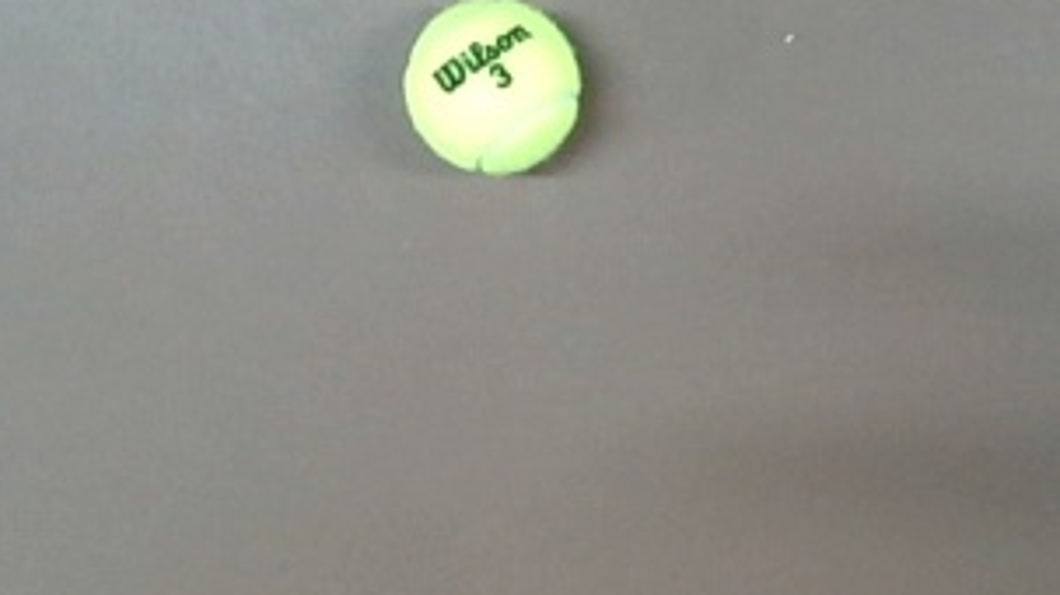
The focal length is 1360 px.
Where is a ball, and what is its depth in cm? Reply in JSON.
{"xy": [491, 85], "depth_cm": 51.1}
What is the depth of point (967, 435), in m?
0.603
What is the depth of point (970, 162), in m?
0.576
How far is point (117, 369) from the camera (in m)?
0.596
